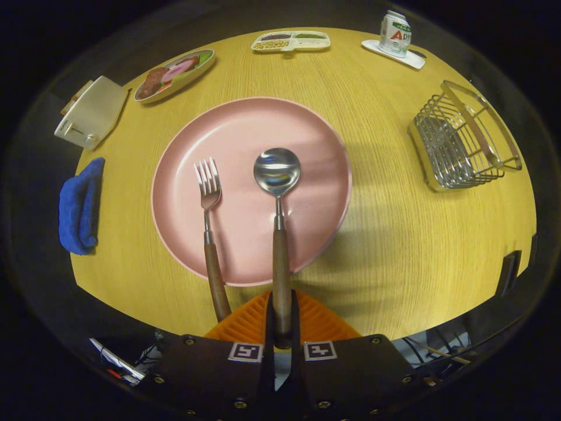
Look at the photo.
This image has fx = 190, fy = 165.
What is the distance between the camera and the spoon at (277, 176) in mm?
160 mm.
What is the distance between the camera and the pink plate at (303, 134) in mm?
170 mm.
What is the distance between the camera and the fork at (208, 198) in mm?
168 mm.
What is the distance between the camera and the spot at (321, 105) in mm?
185 mm.
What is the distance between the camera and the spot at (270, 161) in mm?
163 mm.
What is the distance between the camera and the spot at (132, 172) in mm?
210 mm.
